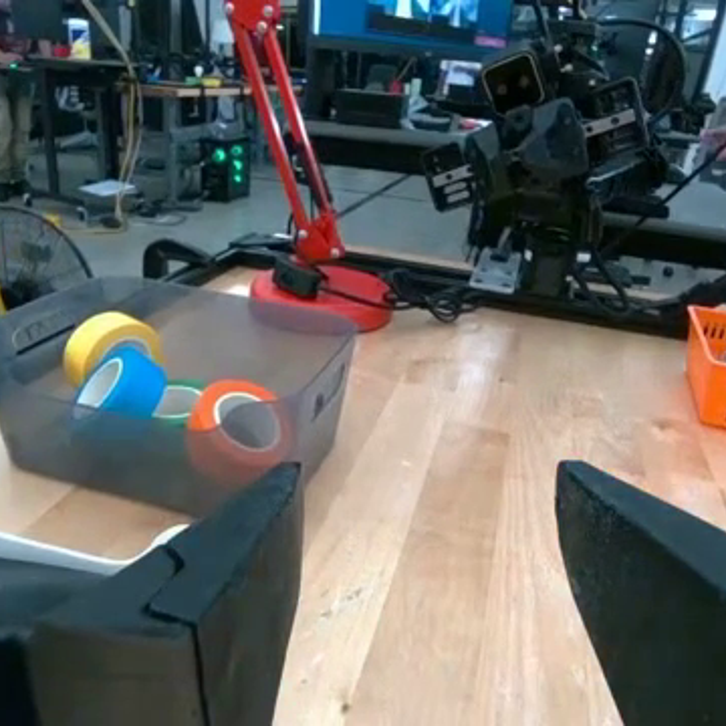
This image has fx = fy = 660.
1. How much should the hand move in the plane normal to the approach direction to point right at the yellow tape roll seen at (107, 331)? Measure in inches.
To center the yellow tape roll seen at (107, 331) on the tool axis, the gripper moves 7.0 in to the left and 2.6 in down.
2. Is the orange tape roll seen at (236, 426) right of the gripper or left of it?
Relative to the gripper, the orange tape roll seen at (236, 426) is on the left.
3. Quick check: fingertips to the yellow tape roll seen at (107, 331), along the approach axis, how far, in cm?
The remaining forward travel before the fingers are even with the yellow tape roll seen at (107, 331) is 30.9 cm.
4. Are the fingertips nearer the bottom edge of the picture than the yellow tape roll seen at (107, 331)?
Yes.
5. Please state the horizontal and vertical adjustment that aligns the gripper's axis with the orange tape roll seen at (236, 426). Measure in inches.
Aligning the claw with the orange tape roll seen at (236, 426) in the end effector's frame takes 2.9 in to the left and 3.2 in down.
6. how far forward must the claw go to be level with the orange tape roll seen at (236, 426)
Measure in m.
Moving straight along its axis, the tool tip reaches the level of the orange tape roll seen at (236, 426) after 0.196 m.
